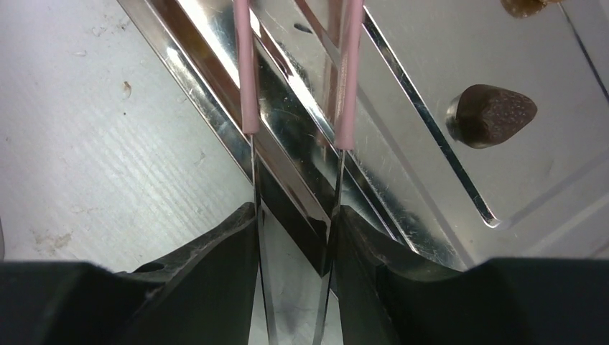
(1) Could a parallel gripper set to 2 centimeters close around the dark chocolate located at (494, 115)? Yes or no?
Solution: no
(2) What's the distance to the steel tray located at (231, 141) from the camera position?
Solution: Somewhere near 14.5 centimeters.
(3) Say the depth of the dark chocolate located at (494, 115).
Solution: 14.6 centimeters or so.
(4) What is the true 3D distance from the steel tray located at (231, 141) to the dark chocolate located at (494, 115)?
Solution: 12.4 centimeters or so.
